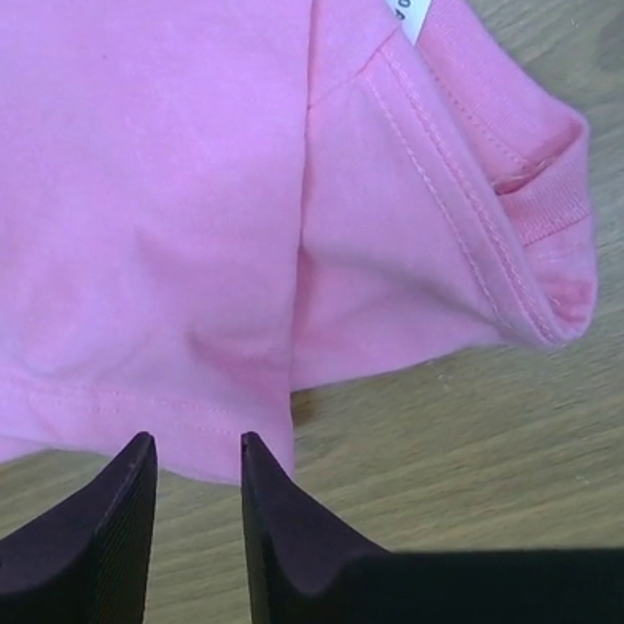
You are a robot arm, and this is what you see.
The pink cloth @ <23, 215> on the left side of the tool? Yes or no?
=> Yes
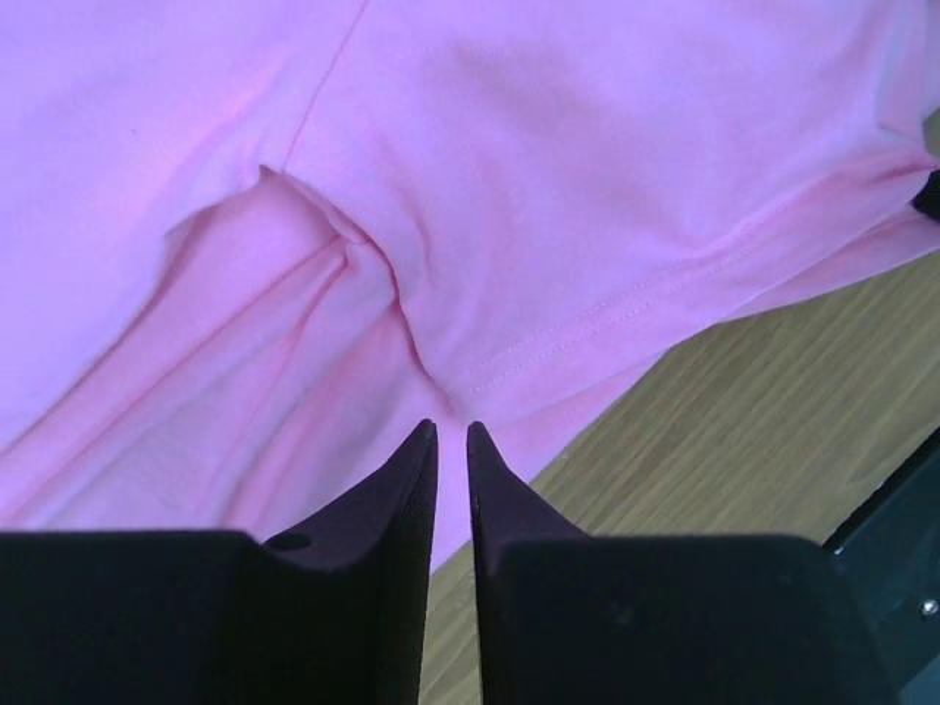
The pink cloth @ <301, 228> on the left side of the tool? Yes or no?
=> Yes
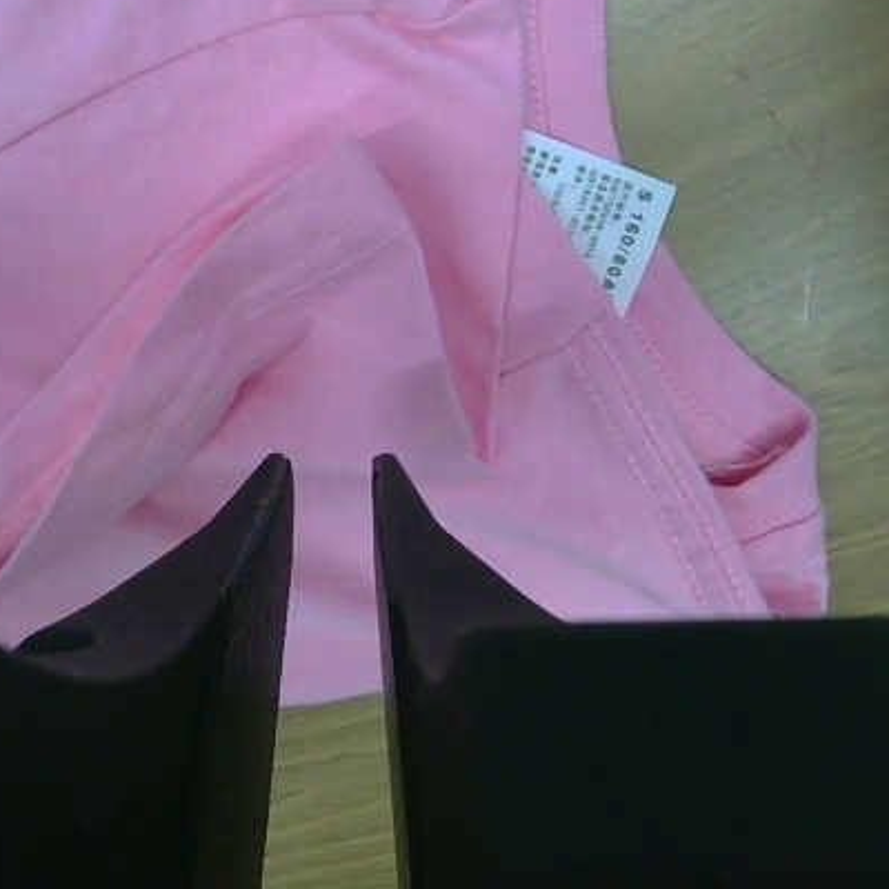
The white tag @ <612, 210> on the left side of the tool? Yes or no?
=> No
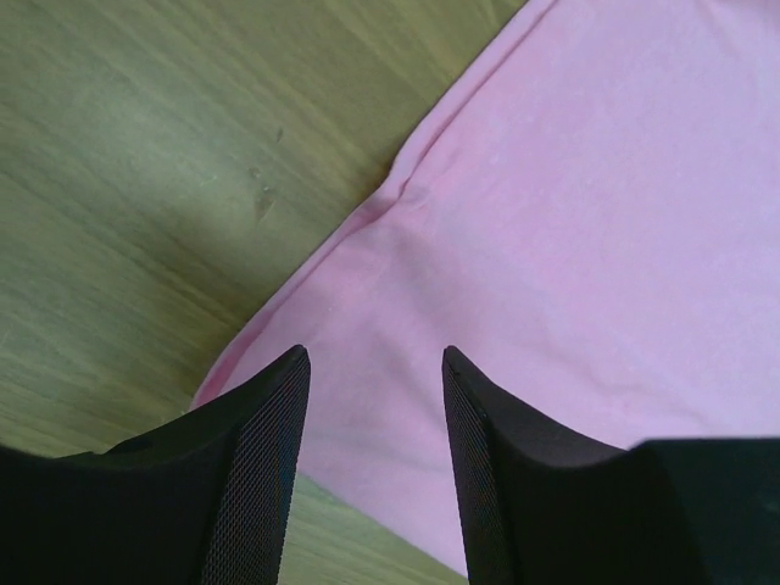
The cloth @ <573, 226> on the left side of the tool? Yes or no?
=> No
